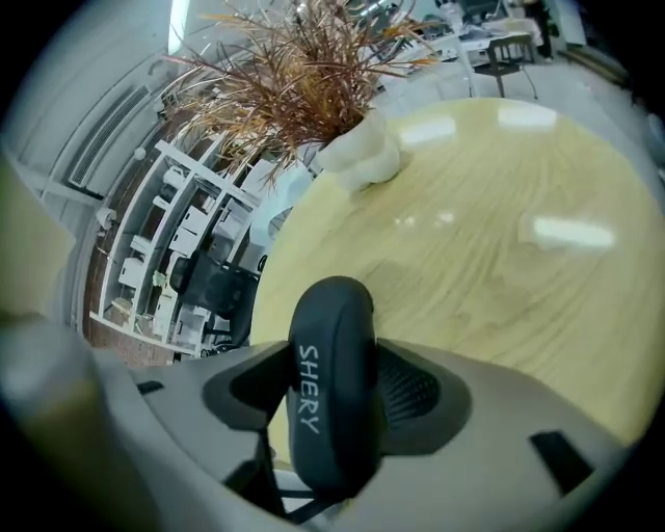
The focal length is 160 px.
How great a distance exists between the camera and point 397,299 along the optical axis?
0.402 feet

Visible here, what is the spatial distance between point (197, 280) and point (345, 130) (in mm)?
1666

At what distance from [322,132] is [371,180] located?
0.081 m

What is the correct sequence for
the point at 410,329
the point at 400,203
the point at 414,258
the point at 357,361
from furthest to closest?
the point at 400,203, the point at 414,258, the point at 410,329, the point at 357,361

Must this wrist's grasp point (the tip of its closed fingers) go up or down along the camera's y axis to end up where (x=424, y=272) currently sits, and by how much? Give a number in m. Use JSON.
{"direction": "up", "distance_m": 0.045}

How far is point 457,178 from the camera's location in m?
0.119

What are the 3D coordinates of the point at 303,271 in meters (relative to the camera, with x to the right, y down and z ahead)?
(-0.042, 0.013, 0.232)

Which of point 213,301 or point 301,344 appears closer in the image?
point 301,344

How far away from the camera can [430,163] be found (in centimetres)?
14.7

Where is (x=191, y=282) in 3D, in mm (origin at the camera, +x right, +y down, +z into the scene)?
(-1299, 178, 1156)

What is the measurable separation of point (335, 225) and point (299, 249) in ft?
0.265

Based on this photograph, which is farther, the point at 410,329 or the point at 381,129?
the point at 381,129

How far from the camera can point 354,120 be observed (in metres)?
0.123

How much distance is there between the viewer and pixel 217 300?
1255 millimetres

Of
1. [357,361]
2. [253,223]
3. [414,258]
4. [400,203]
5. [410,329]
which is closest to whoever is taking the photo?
[357,361]

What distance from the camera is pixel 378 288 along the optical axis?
0.455ft

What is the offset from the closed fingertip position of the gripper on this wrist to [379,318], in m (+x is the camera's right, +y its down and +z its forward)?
(0.047, -0.006, 0.020)

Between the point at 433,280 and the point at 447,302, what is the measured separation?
0.067 feet

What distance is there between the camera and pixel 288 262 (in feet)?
0.911

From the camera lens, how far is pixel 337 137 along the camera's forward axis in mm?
145

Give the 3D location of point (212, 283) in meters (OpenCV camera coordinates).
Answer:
(-1.110, 0.188, 1.240)

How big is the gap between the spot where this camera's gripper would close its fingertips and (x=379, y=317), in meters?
0.052

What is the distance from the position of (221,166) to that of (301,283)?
2572mm

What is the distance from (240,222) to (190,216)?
571mm

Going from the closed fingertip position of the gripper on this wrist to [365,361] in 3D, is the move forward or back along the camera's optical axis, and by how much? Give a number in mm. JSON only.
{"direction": "back", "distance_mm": 25}

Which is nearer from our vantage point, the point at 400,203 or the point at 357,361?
the point at 357,361

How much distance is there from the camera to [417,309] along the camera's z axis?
0.108m
